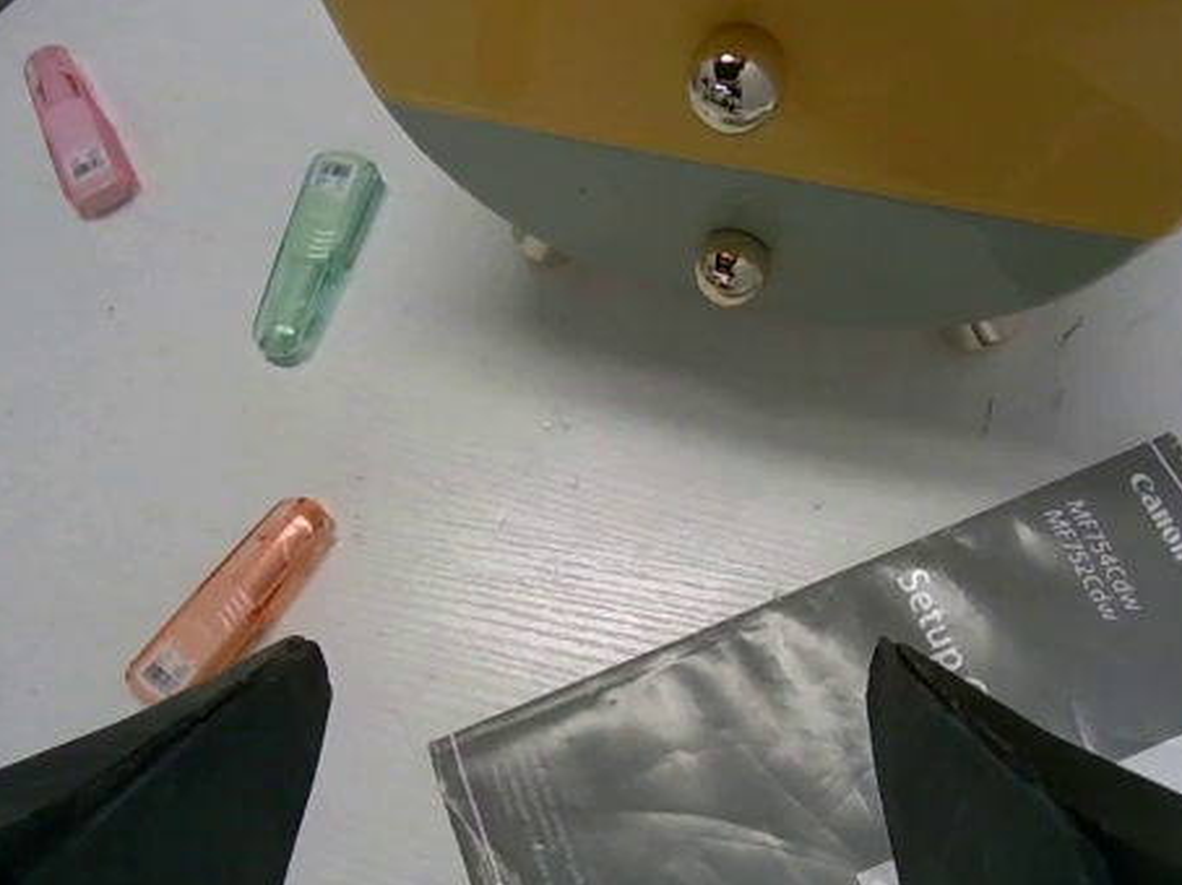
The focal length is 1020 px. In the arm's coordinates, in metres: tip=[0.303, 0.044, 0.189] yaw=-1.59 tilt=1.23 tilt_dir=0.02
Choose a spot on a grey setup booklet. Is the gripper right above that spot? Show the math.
Grey setup booklet: pixel (847, 776)
Where the gripper would land: (676, 796)
Gap right in the image ~ 0.051 m
Gap up in the image ~ 0.005 m
Image right, in the arm's axes = (cos(yaw), sin(yaw)) = (cos(-1.59), sin(-1.59)) = (-0.019, -1.000)
Image up, in the arm's axes = (-sin(yaw), cos(yaw)) = (1.000, -0.019)
Move = gap right * image right + gap up * image up = 0.051 * (-0.019, -1.000) + 0.005 * (1.000, -0.019) = (0.004, -0.051) m
Goal = tip + move = (0.303, 0.044) + (0.004, -0.051) = (0.307, -0.007) m
Length of the move = sqrt(0.004**2 + (-0.051)**2) = 0.051 m
Lined up (within 0.02 m)? 0.051 >= 0.02, so no
